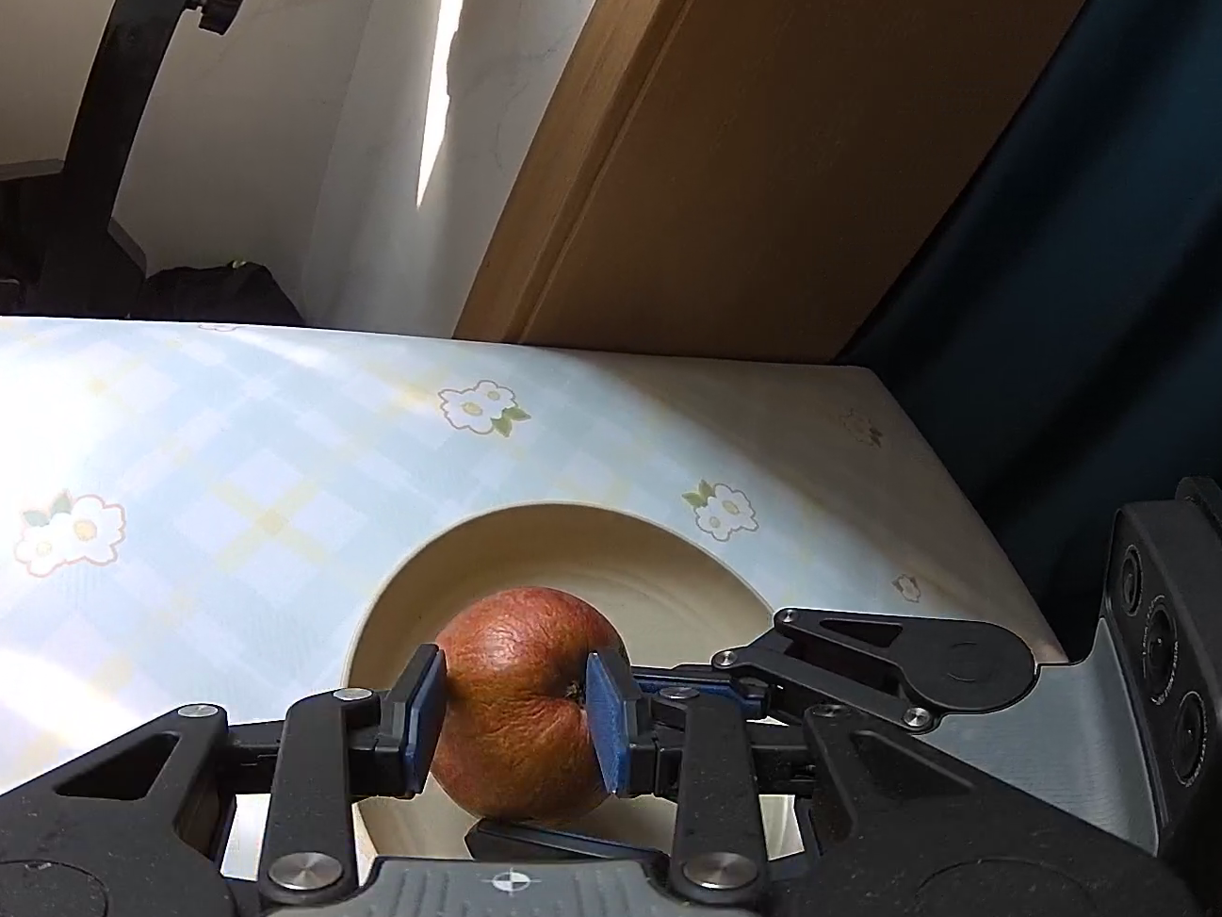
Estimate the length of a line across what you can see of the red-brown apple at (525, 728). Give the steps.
Physical size ≈ 5.3 cm
Edges: (522, 818), (532, 586)
Size in pixels = √((532 − 522)² + (818 − 586)²) = 232 px
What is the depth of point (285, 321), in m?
0.958
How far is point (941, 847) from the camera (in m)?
0.056
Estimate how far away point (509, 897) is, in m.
0.058
